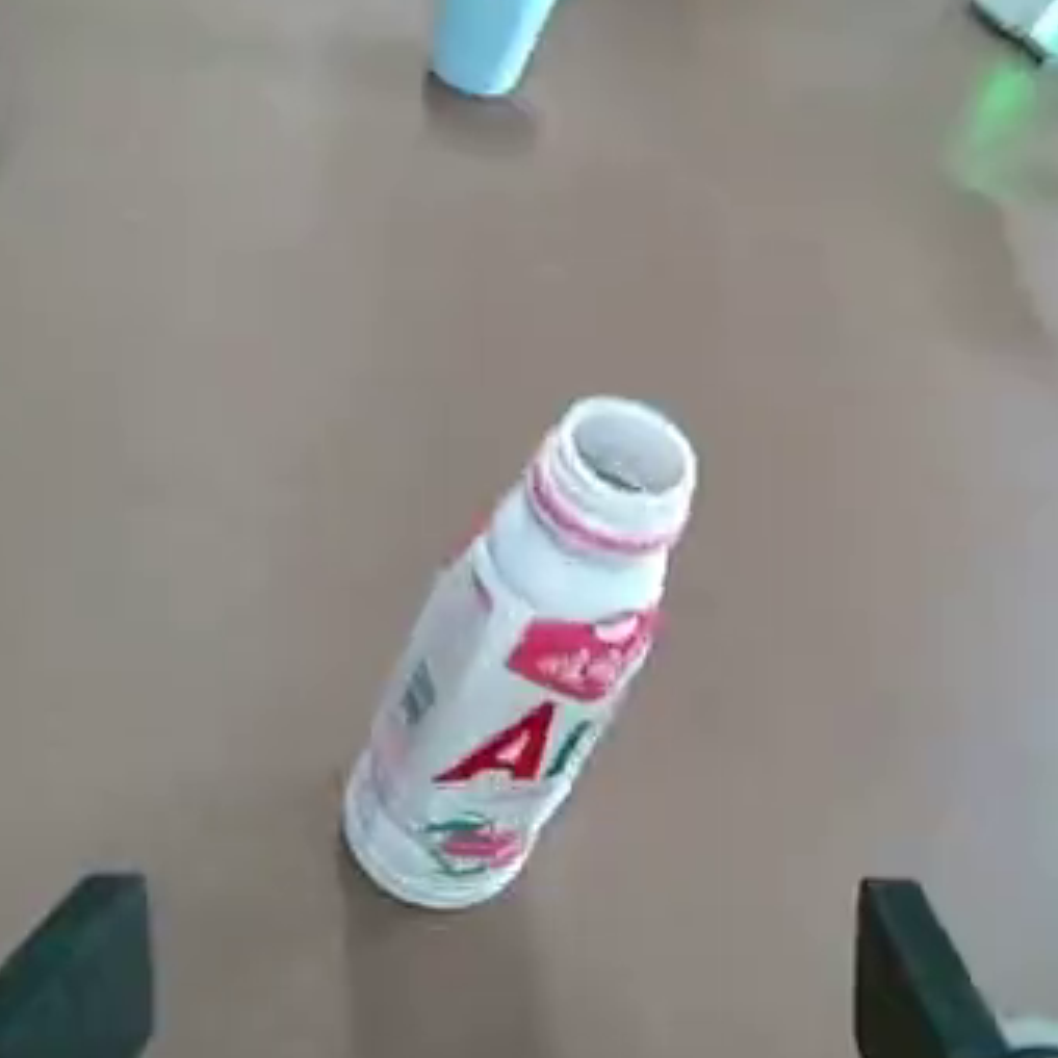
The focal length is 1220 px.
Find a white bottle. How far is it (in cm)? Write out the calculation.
Pixel: (532, 635)
Endpoints: (428, 600), (617, 703)
Size in pixels = sqrt((617 - 428)**2 + (703 - 600)**2) = 215 px
Real size ~ 5.9 cm
Distance = focal length * real size / size in pixels = 1220 * 5.9 / 215 = 33.5 cm
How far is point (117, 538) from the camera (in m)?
0.465
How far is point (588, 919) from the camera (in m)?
0.424
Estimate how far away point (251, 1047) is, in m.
0.360
